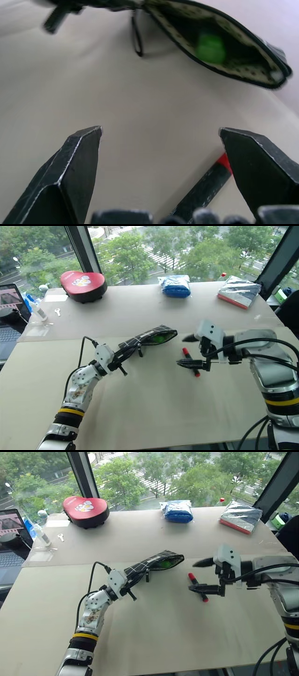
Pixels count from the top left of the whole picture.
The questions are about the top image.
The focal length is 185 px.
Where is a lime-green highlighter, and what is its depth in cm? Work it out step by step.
Location: (210, 46)
Edge pixels: (208, 63), (214, 34)
Size in the image = √((214 - 208)² + (63 - 34)²) = 30 px
Actual size ≈ 3.0 cm
Distance = focal length × actual size / size in the image = 185 × 3.0 / 30 = 18.5 cm
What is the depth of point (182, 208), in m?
0.151
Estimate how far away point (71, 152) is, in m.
0.066
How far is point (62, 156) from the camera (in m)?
0.065
